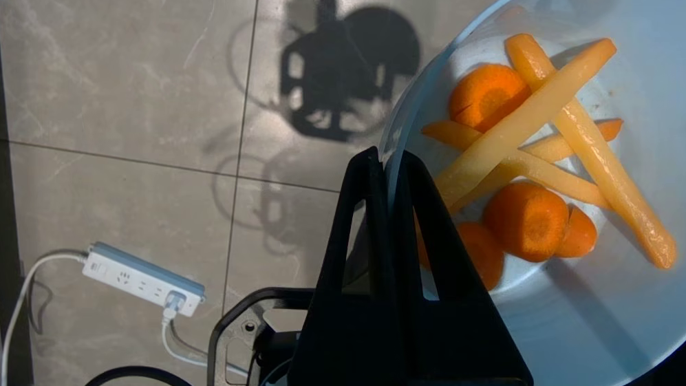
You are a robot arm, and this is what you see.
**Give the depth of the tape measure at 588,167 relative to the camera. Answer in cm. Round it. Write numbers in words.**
not in view

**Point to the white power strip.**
144,279

